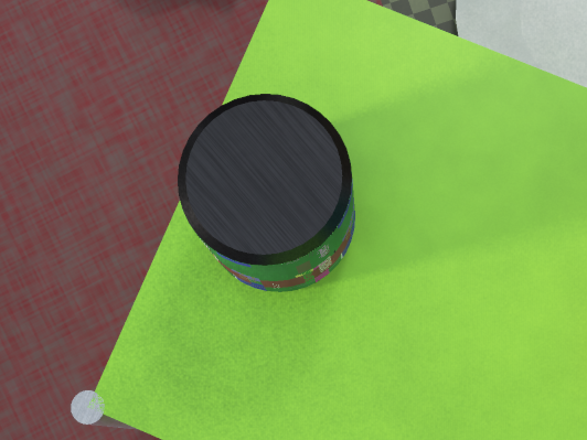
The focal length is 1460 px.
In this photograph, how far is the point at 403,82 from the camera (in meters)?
0.728

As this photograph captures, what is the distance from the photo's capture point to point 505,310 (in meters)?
0.707

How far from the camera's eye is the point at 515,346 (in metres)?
0.704

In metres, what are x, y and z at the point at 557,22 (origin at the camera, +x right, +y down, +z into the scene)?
(0.176, -0.131, 0.963)

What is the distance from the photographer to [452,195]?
718 mm

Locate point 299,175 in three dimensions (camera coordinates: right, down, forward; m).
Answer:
(0.003, -0.019, 0.611)

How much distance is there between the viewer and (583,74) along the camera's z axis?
3.137 feet

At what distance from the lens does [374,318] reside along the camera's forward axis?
0.710 metres

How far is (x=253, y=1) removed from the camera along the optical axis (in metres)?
0.981

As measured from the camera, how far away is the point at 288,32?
2.414ft

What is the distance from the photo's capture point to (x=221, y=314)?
2.345 feet

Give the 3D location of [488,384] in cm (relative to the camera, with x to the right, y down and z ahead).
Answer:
(9.4, 7.9, 70.2)
